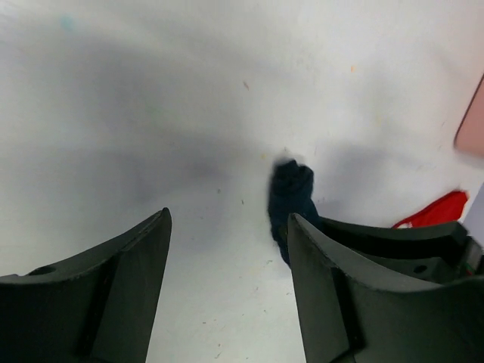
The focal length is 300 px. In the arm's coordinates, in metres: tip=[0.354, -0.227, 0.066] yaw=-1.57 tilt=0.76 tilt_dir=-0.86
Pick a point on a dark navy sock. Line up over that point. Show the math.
Dark navy sock: at (291, 179)
Where the gripper would land: (179, 180)
Gap right in the image ≈ 0.087 m
Gap up in the image ≈ -0.015 m
Image right, in the arm's axes = (cos(yaw), sin(yaw)) = (cos(-1.57), sin(-1.57)) = (0.001, -1.000)
Image up, in the arm's axes = (-sin(yaw), cos(yaw)) = (1.000, 0.001)
Move = gap right * image right + gap up * image up = 0.087 * (0.001, -1.000) + (-0.015) * (1.000, 0.001) = (-0.015, -0.087) m
Target = tip + move = (0.354, -0.227) + (-0.015, -0.087) = (0.339, -0.314) m
Distance to move = sqrt((-0.015)^2 + (-0.087)^2) = 0.088 m
Lined up to begin with (within 0.02 m)? 0.088 >= 0.02, so no
